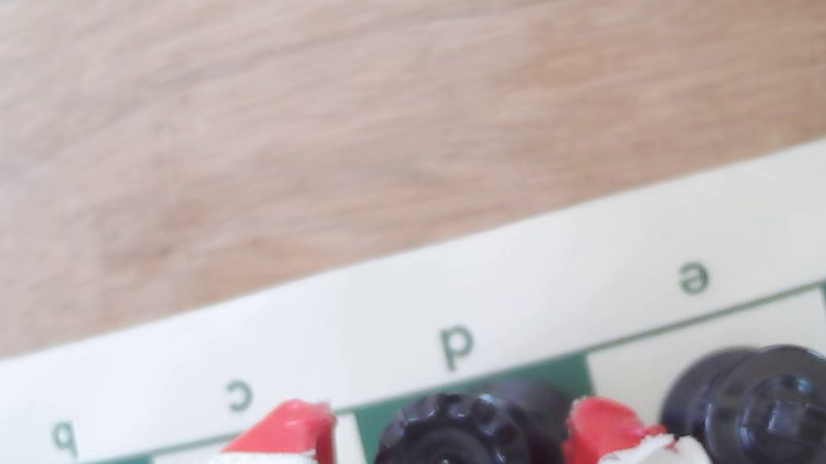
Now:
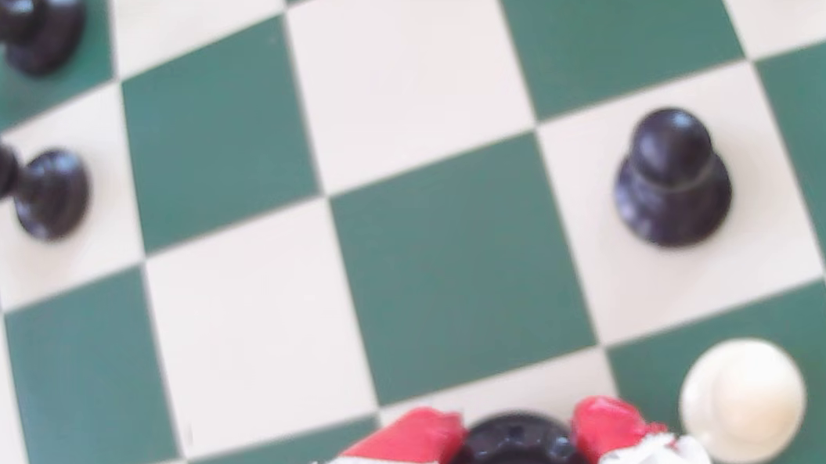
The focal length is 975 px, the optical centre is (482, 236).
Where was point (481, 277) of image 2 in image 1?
out of view
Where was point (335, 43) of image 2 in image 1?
out of view
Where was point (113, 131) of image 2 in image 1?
out of view
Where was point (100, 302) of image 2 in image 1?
out of view
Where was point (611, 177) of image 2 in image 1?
out of view
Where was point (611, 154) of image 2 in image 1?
out of view
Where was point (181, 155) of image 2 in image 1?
out of view
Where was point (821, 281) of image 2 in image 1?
out of view
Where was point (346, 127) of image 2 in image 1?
out of view
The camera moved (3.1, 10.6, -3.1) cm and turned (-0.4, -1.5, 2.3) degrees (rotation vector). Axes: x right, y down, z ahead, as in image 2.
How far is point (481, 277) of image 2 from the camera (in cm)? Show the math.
Match in image 1: out of view, so can't triangulate
Estimated depth ~ 15.7 cm
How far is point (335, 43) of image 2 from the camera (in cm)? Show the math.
Match in image 1: out of view, so can't triangulate
Estimated depth ~ 17.1 cm
